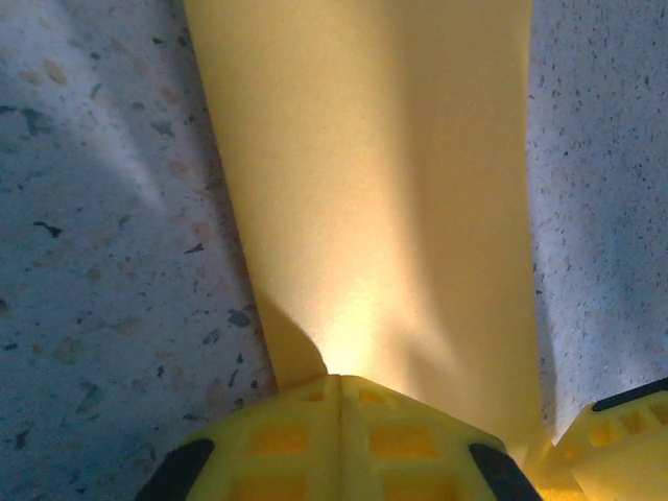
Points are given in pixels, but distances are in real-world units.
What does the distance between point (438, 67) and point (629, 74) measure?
11.0cm

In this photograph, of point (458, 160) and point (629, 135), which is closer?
point (458, 160)

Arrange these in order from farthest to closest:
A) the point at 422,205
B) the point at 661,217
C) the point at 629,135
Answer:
the point at 661,217, the point at 629,135, the point at 422,205

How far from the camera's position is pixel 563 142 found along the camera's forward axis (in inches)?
5.35

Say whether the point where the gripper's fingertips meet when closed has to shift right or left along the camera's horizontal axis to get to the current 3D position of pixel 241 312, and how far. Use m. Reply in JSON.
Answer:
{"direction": "left", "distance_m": 0.019}

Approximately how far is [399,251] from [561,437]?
0.132 meters

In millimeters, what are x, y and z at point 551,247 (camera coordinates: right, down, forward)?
(76, -1, 142)

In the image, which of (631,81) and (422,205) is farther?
(631,81)

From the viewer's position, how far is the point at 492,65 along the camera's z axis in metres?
0.110

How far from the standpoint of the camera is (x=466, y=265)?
11.5cm

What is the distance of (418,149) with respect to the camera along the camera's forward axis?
98 mm

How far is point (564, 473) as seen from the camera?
0.144 m

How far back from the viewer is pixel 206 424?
0.078 metres

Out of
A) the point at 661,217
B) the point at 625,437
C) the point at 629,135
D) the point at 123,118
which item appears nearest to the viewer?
the point at 123,118

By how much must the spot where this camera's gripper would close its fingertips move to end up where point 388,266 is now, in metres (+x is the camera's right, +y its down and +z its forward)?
(0.012, -0.030, 0.004)

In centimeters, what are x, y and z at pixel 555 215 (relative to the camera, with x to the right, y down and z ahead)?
(7.7, -1.2, 14.0)

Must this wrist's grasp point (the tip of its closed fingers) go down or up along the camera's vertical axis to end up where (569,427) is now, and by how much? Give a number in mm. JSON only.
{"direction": "down", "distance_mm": 36}

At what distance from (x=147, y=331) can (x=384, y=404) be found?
44 mm

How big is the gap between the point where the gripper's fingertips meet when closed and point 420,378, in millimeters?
28

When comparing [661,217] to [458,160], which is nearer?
[458,160]

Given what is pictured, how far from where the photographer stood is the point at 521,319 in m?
0.136

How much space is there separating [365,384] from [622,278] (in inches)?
6.23

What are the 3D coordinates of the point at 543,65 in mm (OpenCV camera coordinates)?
(64, -57, 123)

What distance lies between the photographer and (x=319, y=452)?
6.1 centimetres

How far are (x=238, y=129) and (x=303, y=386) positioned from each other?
0.170ft

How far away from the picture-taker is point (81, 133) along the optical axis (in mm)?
60

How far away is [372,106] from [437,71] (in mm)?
23
